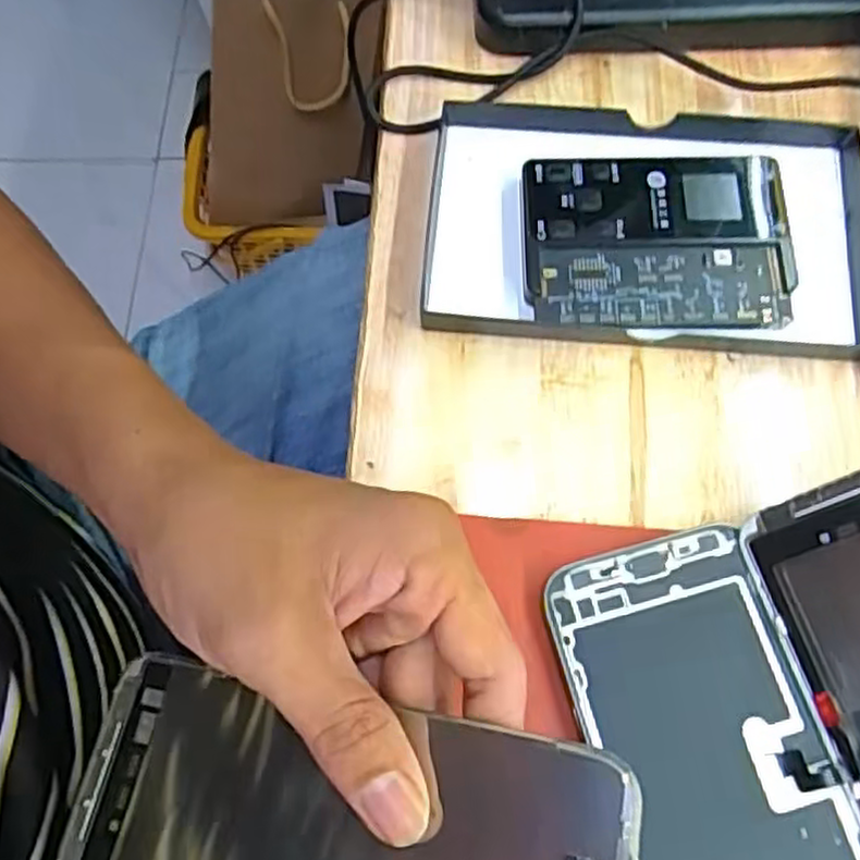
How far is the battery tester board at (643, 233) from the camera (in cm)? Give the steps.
Edge pixels: (523, 249), (792, 242)
Physical size ≈ 10.9 cm
Apparent size = √((792 − 523)² + (249 − 242)²) = 269 px
Focal length ≈ 770 px
Depth = focal length × physical size ÷ apparent size = 770 × 10.9 ÷ 269 = 31.2 cm
